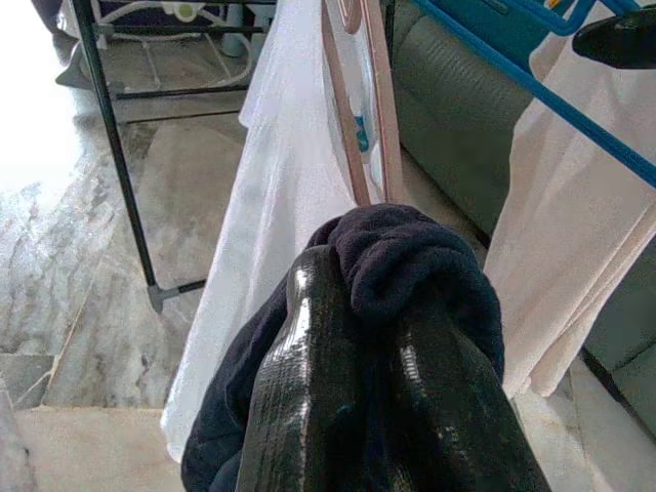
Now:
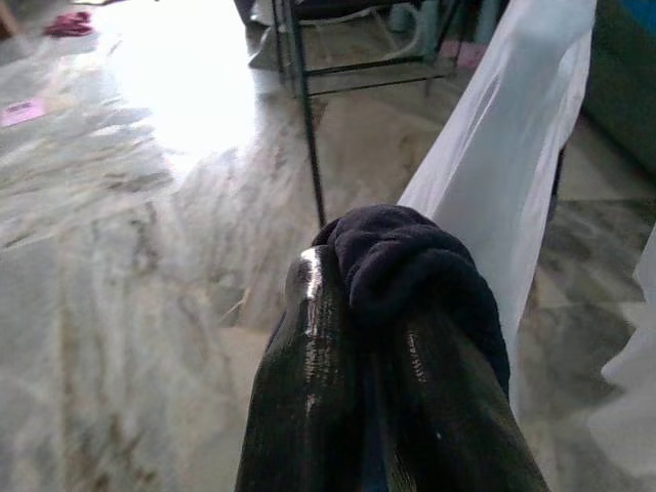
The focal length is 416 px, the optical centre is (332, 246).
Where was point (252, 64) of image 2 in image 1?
[62, 79]
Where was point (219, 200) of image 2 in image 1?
[17, 247]
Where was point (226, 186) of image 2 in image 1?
[26, 228]
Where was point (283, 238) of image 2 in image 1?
[104, 288]
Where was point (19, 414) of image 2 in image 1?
out of view
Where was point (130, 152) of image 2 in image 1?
out of view
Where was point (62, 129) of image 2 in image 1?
out of view
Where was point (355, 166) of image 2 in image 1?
[188, 201]
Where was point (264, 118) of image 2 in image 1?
[79, 145]
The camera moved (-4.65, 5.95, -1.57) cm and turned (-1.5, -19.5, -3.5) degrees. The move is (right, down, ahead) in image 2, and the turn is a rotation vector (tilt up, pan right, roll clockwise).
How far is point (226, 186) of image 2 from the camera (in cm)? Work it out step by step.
In image 1: (26, 228)
Lens distortion: small
With the camera's turn undone = (26, 228) rotated by (1.5, 19.5, 3.5) degrees = (207, 209)
Shift in y = 209 − 186 = 23 px
Pixels from centre = 209 − 246 = -37 px
Depth = (focal length × move down − pixels from centre × move ahead) ÷ shift = (416 × 5.95 − (-37) × (-1.57)) ÷ 23 = (2475.2 − 58.09) ÷ 23 = 2417.11 ÷ 23 = 105.1 cm
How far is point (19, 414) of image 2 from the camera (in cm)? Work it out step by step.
In image 1: out of view, so can't triangulate
Estimated depth ≈ 73.5 cm
